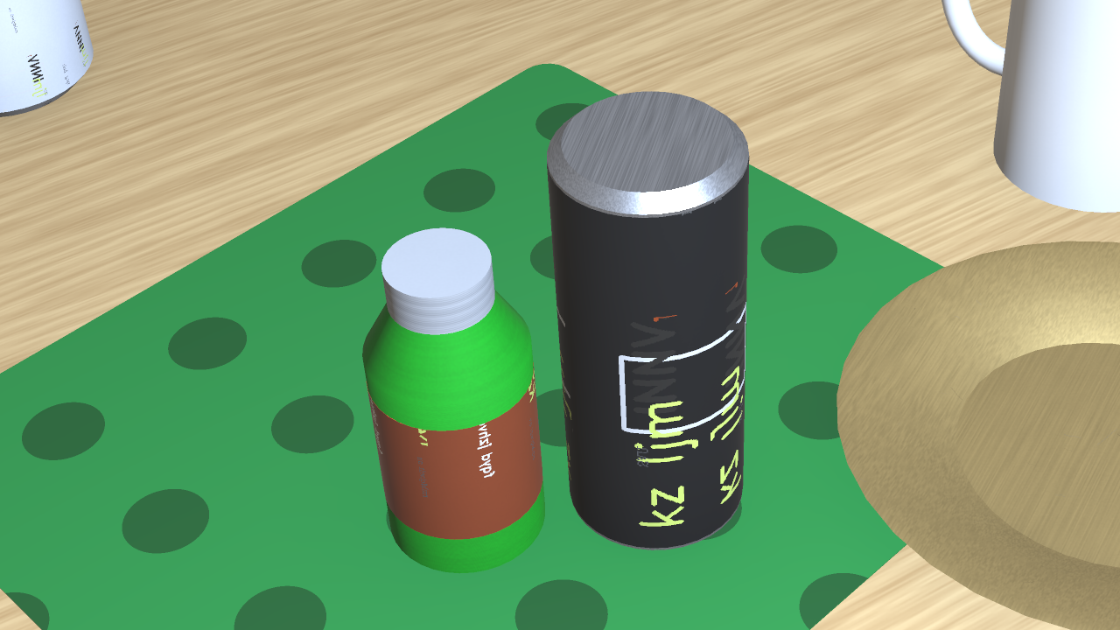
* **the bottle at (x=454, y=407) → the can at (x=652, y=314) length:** 0.062 m.
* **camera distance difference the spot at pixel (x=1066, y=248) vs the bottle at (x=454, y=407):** 0.118 m.
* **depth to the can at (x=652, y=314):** 0.488 m.
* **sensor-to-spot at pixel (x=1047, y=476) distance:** 0.563 m.
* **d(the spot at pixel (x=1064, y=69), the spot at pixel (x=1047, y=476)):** 0.153 m.
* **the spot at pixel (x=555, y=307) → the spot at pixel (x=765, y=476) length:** 0.107 m.
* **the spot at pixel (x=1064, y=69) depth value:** 0.634 m.
